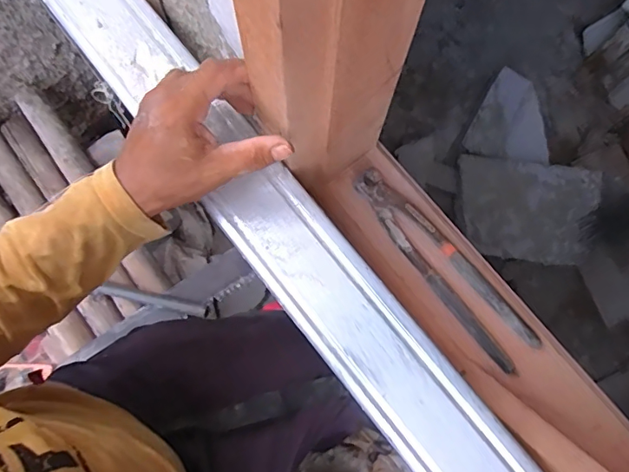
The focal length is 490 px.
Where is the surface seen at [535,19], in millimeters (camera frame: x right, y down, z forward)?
(547, -536, 1222)

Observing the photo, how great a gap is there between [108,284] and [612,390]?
3.360 feet

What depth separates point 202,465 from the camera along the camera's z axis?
0.480 m

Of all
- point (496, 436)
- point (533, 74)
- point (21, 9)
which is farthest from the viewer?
point (533, 74)

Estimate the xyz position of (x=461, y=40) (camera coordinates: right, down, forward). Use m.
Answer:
(0.360, -0.477, 1.204)

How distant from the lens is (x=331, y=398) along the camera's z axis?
55.0cm

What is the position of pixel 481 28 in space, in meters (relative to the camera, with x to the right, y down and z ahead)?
(0.389, -0.485, 1.153)

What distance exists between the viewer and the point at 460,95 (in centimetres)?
115.0

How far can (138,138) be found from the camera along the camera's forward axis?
0.327 meters

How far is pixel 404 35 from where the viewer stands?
0.310m

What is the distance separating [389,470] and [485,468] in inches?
25.49

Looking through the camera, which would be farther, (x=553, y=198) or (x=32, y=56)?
(x=553, y=198)

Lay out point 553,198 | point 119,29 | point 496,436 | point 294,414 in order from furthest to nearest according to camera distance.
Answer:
1. point 553,198
2. point 294,414
3. point 119,29
4. point 496,436

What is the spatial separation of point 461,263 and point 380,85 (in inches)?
7.33

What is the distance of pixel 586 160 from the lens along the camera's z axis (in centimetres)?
112.9

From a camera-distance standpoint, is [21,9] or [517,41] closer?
[21,9]

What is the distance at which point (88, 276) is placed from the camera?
366mm

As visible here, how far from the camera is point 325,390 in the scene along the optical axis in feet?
1.783

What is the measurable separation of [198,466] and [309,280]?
0.241 m

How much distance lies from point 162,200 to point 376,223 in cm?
20.9

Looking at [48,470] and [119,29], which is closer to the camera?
[48,470]

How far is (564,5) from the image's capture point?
4.043 ft

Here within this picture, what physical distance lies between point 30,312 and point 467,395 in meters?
0.320
